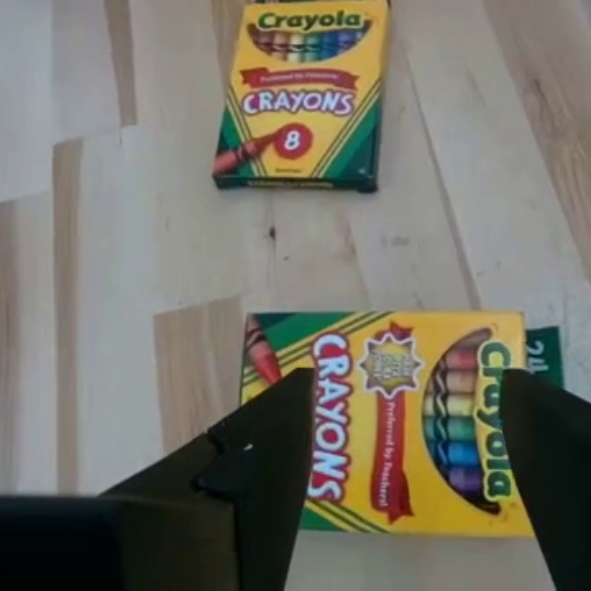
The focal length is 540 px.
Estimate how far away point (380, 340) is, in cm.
18.3
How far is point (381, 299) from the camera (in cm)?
21.7
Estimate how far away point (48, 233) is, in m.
0.24
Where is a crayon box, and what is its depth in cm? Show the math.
Position in the image: (304, 89)
Edges: (227, 88), (380, 100)
Apparent span = √((380 − 227)² + (100 − 88)²) = 153 px
Actual span ≈ 7.1 cm
Distance = focal length × actual span / apparent span = 540 × 7.1 / 153 = 25.1 cm
